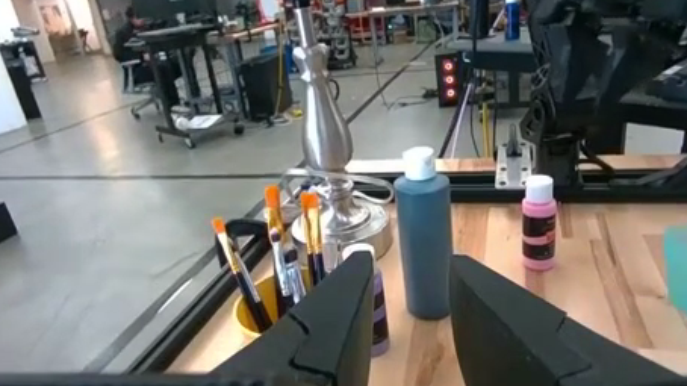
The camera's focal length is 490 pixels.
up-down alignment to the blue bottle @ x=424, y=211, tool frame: Down 4in.
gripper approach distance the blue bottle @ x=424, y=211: 12in.
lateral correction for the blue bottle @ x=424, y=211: Right.
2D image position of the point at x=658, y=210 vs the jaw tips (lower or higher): Higher.
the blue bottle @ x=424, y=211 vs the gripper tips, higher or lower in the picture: Higher.
